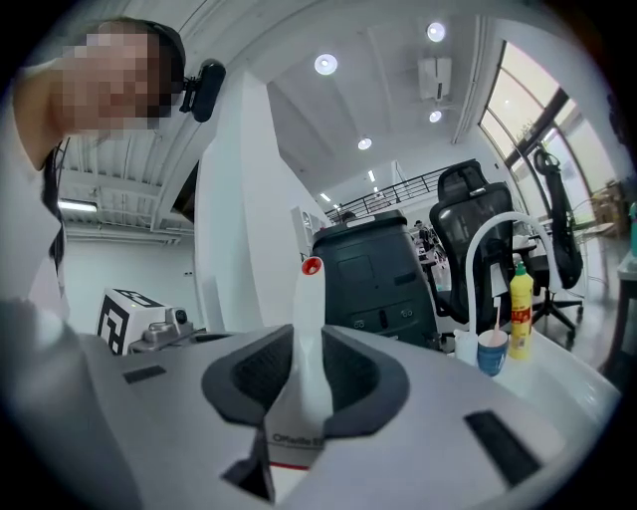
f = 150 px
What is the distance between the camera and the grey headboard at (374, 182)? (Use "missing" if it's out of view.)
missing

What's the depth of the handle at (309, 338) in this frame? (Use "missing" if it's out of view.)
approximately 10.0 centimeters

Find the depth of the point at (392, 150).
approximately 476.8 centimeters

Give me the range from the camera to the point at (340, 195).
approximately 628.8 centimeters

